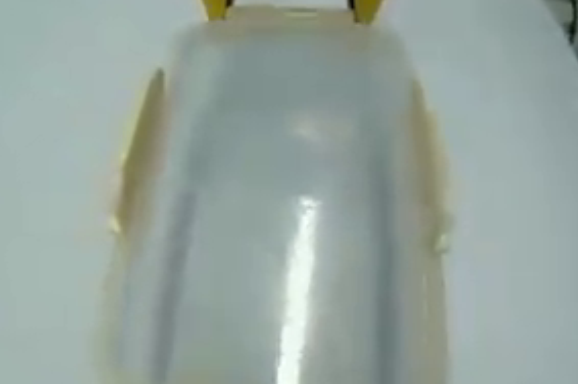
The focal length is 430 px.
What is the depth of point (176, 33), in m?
0.293
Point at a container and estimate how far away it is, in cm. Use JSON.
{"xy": [274, 297], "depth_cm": 20.6}
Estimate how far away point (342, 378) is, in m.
0.186
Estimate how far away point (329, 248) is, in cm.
21.4
